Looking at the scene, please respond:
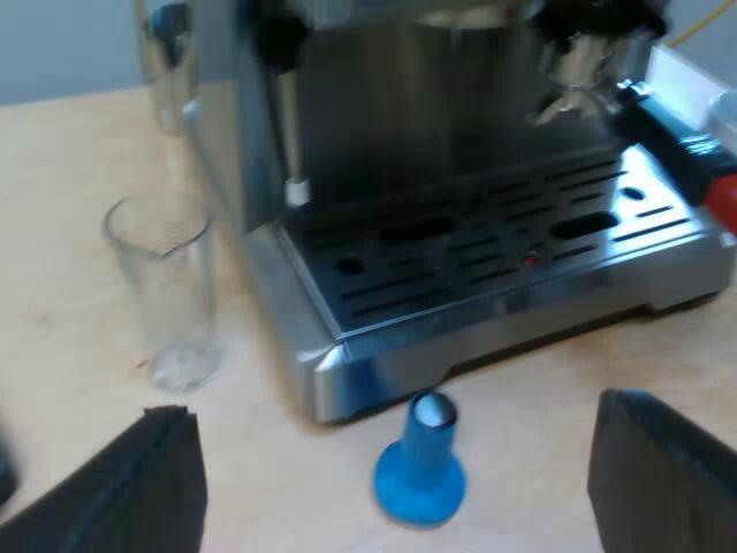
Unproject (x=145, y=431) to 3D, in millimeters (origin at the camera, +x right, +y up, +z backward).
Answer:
(-34, -20, -104)

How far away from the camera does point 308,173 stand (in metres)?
0.445

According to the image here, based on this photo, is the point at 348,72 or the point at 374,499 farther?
the point at 348,72

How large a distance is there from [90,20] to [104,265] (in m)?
0.463

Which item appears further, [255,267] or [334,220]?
[334,220]

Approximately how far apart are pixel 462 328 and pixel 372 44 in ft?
0.570

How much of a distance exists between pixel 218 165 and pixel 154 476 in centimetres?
41.4

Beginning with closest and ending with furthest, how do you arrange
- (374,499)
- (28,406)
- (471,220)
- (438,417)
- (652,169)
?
(438,417), (374,499), (28,406), (471,220), (652,169)

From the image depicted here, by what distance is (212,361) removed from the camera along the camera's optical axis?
0.430 meters

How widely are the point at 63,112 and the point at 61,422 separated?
0.361 metres

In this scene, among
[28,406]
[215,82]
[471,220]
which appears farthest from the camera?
[471,220]

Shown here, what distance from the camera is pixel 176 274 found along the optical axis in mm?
356

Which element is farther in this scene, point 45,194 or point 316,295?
point 45,194

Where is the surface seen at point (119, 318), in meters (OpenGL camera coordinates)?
(-0.171, -0.016, -0.464)

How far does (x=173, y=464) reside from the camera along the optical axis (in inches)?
4.10

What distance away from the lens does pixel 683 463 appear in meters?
0.089

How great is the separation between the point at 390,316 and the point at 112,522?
0.319m

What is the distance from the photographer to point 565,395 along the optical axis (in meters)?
0.439

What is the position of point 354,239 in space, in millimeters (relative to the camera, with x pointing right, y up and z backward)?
(-16, 36, -450)

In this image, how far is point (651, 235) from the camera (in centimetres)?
47.2

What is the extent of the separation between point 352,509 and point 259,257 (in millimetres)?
164

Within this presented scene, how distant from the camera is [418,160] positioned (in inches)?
18.87

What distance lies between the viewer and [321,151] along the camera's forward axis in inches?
17.30
